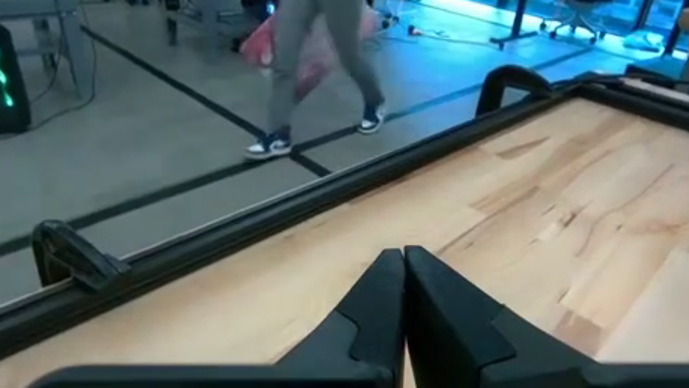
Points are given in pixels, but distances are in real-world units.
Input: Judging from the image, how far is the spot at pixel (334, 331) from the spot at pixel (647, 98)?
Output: ~32.3 in
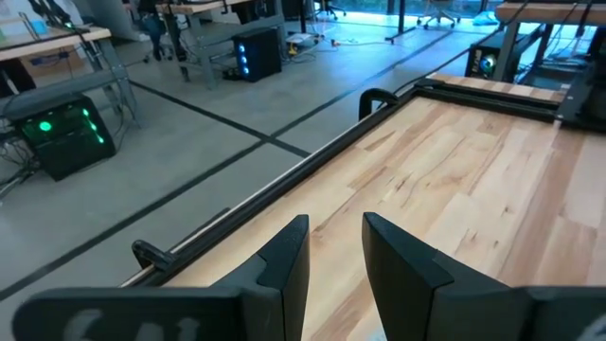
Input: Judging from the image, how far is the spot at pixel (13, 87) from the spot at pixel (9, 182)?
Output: ~26.7 in
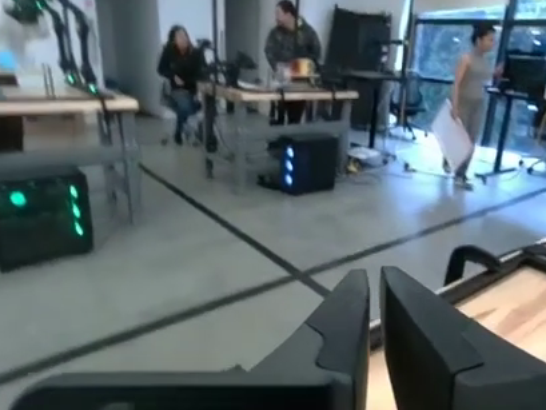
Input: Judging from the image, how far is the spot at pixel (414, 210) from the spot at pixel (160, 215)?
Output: ~77.6 in
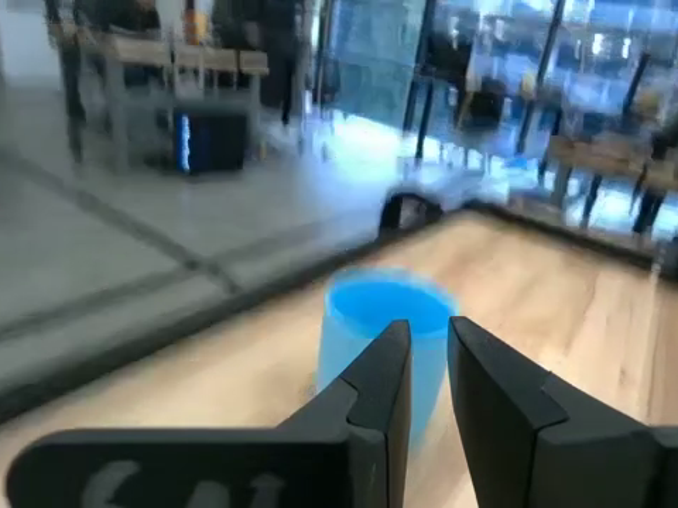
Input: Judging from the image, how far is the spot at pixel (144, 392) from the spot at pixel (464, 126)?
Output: ~172.5 in
